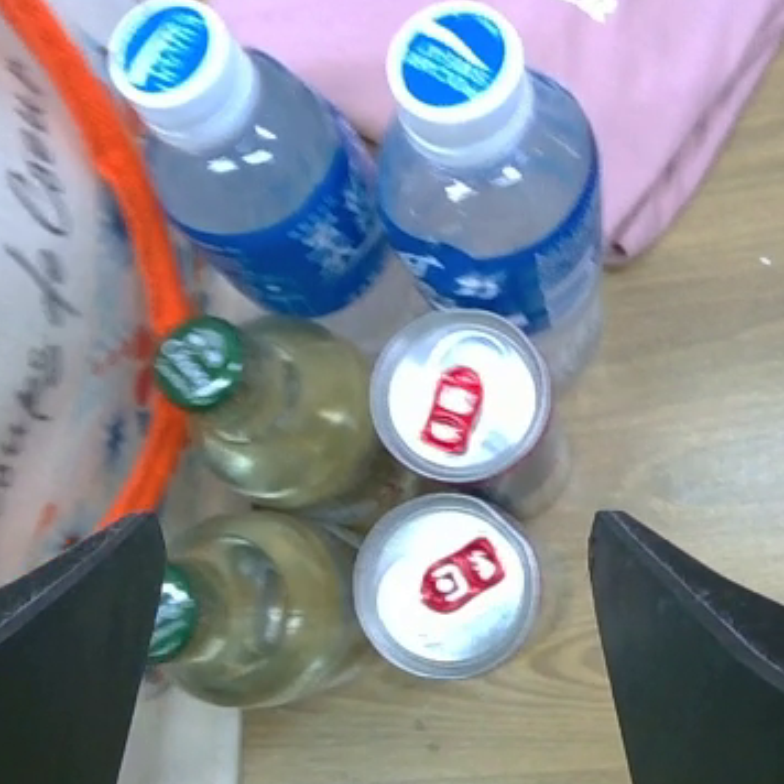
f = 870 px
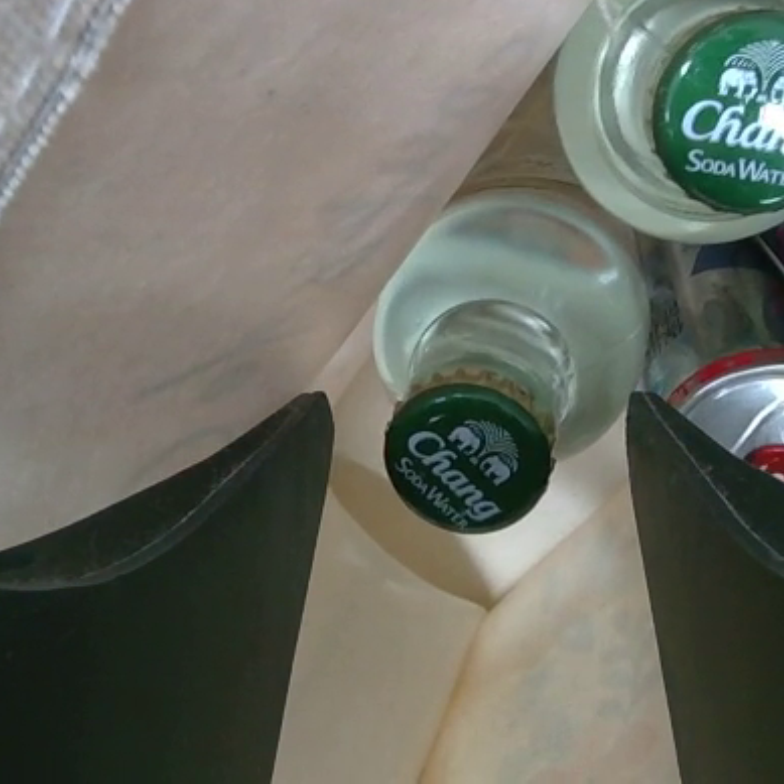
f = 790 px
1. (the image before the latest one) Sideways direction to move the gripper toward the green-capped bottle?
left
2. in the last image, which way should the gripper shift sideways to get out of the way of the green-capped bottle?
left
